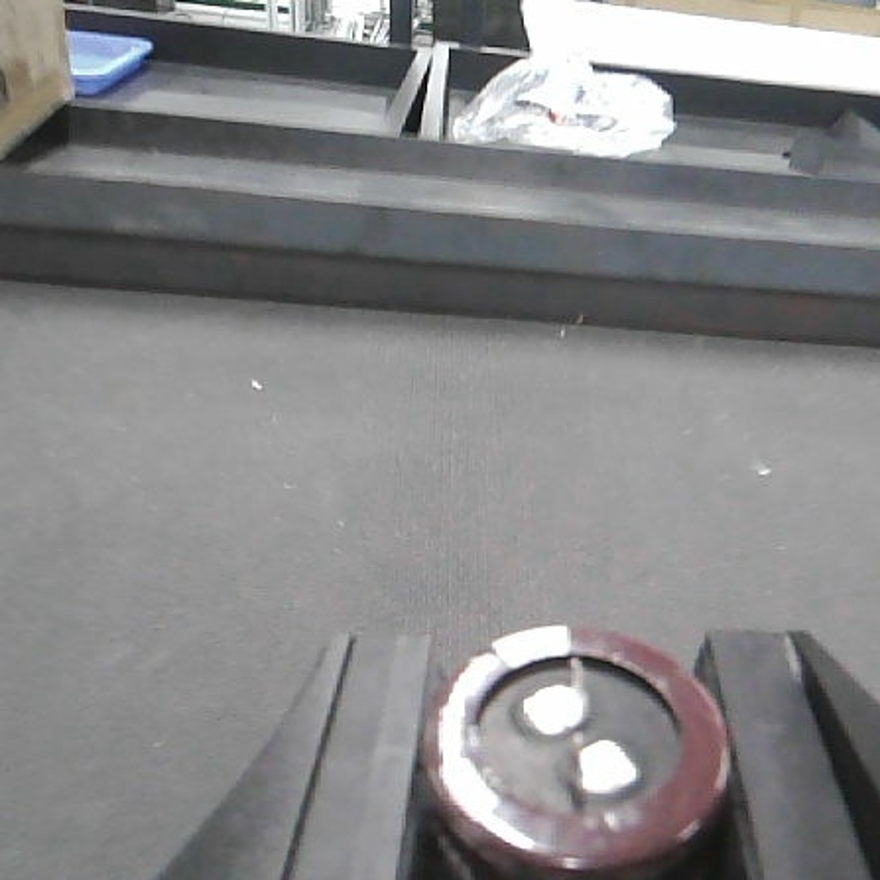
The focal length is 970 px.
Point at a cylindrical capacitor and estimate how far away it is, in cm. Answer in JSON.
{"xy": [577, 753], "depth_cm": 9.3}
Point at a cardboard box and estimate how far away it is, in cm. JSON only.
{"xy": [4, 77], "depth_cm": 72.6}
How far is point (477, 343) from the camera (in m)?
0.69
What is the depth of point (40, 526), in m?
0.47
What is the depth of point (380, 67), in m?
1.45
